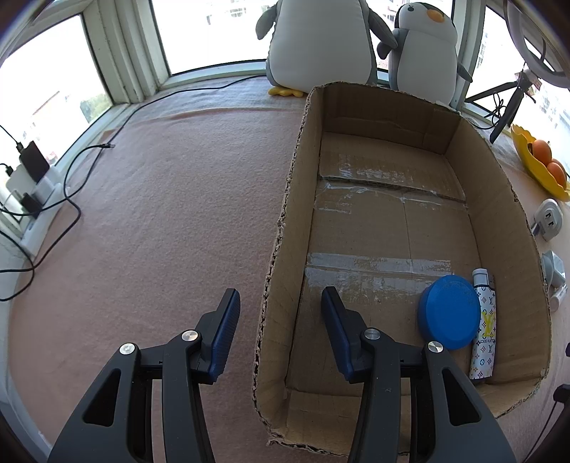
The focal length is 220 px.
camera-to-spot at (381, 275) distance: 0.135 m
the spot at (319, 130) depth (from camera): 0.192 m
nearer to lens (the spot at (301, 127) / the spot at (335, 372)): the spot at (335, 372)
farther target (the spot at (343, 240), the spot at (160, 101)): the spot at (160, 101)
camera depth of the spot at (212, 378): 0.065 m
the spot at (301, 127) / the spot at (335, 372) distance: 0.149 m
